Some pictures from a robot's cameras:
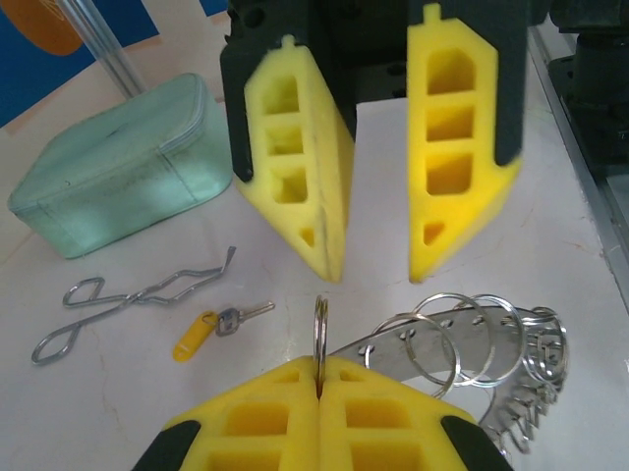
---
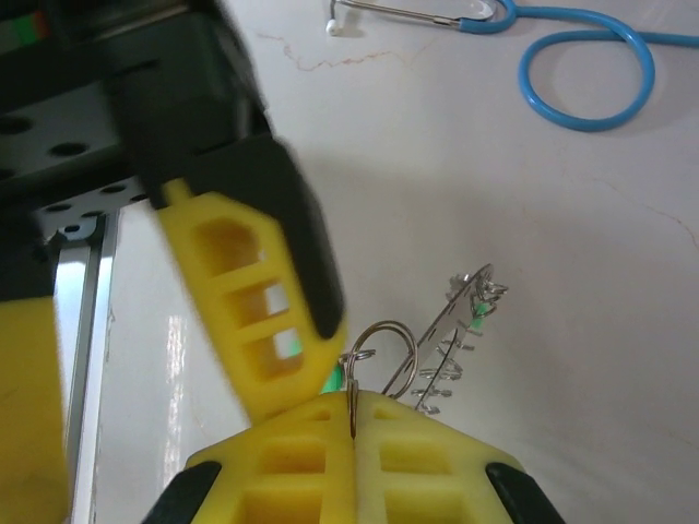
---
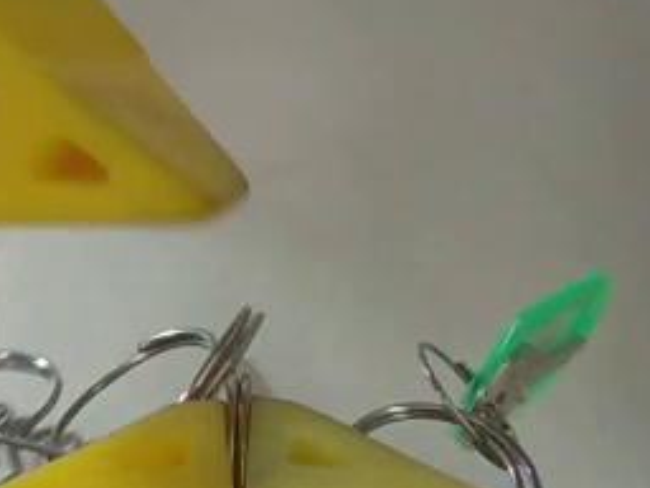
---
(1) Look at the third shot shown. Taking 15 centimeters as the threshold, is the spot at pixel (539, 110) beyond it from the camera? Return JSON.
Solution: {"estimate": true}
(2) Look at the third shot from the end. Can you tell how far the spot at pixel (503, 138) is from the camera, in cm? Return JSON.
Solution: {"estimate_cm": 8.8}
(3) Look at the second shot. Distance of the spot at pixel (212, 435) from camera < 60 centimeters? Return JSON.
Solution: {"estimate": true}
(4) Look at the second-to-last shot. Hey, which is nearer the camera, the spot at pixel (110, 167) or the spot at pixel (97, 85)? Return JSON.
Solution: {"estimate": "spot at pixel (97, 85)"}
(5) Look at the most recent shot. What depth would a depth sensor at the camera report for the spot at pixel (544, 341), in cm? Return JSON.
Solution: {"estimate_cm": 27.8}
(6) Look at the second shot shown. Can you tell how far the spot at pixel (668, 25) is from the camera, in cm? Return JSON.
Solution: {"estimate_cm": 40.3}
